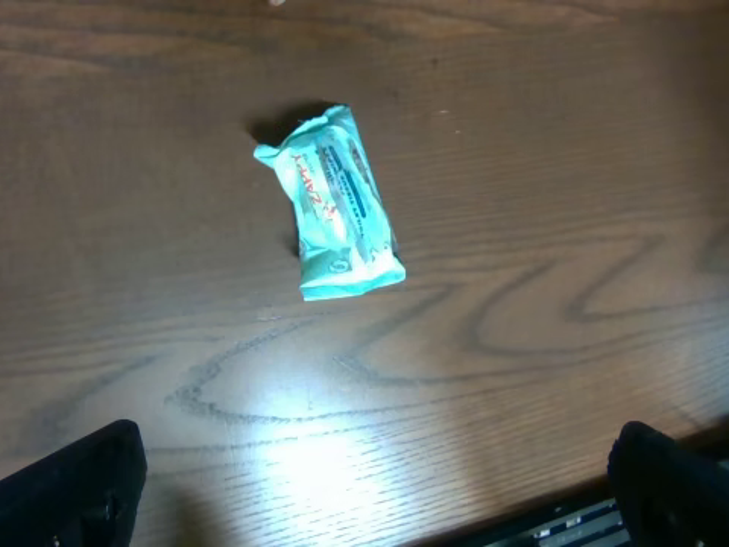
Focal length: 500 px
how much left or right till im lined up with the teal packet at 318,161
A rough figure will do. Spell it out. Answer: thirty-four millimetres left
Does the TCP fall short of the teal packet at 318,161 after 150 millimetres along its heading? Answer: yes
